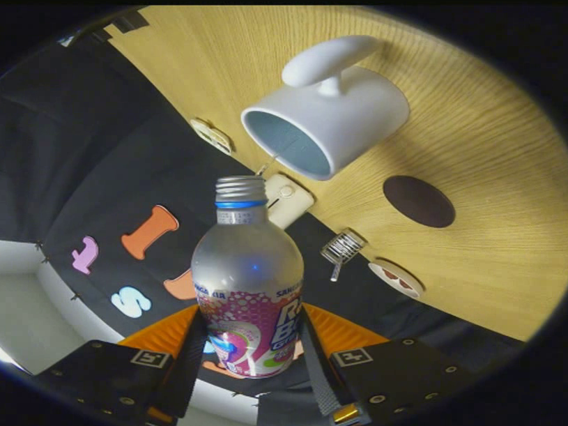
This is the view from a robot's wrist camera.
greater camera distance (the spot at (132, 373), the spot at (276, 280)): The spot at (276, 280)
viewer distance to the spot at (238, 346): 10 centimeters
shallower of the spot at (210, 284) and the spot at (88, 242): The spot at (210, 284)
real distance the spot at (276, 280) to the spot at (210, 284): 3 centimeters
distance the spot at (132, 373) to the spot at (238, 346): 7 centimeters
the spot at (200, 261) range from camera: 10 centimeters
direct distance the spot at (363, 332)–the spot at (200, 261): 9 centimeters
